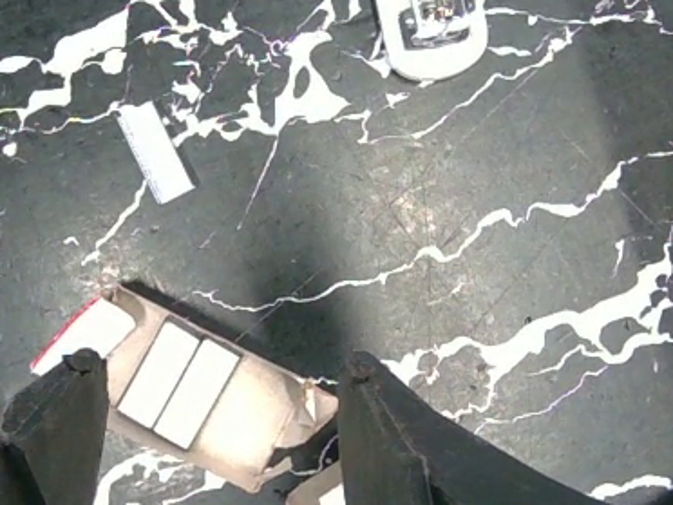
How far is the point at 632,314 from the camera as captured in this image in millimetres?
246

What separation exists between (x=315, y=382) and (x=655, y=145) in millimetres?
125

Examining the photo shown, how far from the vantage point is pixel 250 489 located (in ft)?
0.785

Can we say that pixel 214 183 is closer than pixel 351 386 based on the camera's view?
No

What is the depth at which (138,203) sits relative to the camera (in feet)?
0.797

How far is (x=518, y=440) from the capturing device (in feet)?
0.807

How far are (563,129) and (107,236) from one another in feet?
0.472

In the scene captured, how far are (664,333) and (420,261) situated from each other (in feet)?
0.251

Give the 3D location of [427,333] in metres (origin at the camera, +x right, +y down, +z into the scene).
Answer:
(0.027, 0.025, 0.245)

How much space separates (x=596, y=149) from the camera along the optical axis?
245 mm

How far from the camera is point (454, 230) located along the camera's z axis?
24.5 centimetres

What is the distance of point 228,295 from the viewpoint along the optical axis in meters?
0.244

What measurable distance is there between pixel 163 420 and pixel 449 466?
0.165 meters

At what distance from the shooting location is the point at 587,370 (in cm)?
24.6

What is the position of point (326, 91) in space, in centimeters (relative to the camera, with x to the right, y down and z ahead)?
(-0.4, -4.9, 24.4)

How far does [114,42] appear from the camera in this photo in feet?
0.795

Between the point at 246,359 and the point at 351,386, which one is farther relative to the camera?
the point at 246,359

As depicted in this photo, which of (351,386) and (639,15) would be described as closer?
(351,386)

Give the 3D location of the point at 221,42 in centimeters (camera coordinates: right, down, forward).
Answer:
(-3.6, -6.5, 24.3)

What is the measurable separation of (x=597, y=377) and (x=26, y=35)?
20.7 centimetres

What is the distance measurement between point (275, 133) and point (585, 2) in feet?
0.330
